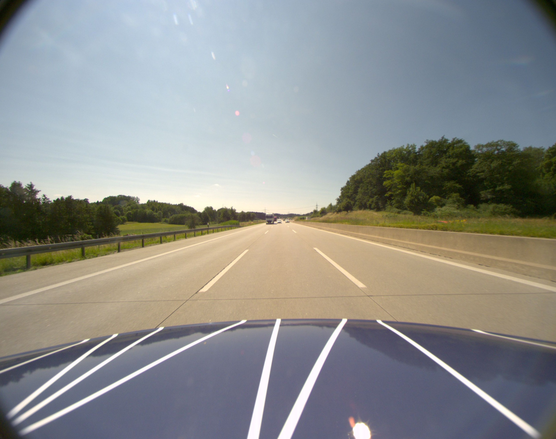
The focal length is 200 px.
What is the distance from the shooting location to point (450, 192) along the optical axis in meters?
64.6

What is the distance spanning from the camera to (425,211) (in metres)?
61.2

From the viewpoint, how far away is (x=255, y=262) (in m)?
7.65

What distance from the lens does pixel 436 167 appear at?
70.1 meters

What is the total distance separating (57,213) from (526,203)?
456ft

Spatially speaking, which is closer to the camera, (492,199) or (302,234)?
(302,234)

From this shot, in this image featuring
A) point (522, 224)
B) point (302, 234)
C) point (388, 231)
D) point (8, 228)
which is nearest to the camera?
point (522, 224)

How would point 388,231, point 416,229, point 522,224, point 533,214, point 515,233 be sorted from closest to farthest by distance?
point 515,233, point 522,224, point 416,229, point 388,231, point 533,214

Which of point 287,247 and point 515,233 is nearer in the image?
point 515,233

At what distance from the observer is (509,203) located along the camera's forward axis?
180 ft

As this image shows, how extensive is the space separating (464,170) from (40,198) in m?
141

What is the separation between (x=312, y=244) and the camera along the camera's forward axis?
1207 cm

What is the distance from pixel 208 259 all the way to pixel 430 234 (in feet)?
30.8

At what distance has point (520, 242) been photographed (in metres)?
5.02

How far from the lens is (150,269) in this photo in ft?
23.4

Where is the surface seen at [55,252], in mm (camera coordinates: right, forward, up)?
(-9129, 7985, -1248)

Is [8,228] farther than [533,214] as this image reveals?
No

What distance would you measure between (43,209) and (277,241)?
269 ft

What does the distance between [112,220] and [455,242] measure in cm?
10077

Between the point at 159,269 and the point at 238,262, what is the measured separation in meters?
2.75

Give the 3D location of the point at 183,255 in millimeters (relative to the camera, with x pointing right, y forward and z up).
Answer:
(-4766, 9714, -1666)

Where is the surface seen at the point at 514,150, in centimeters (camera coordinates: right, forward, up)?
(6469, 5359, 1942)

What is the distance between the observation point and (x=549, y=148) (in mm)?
68190
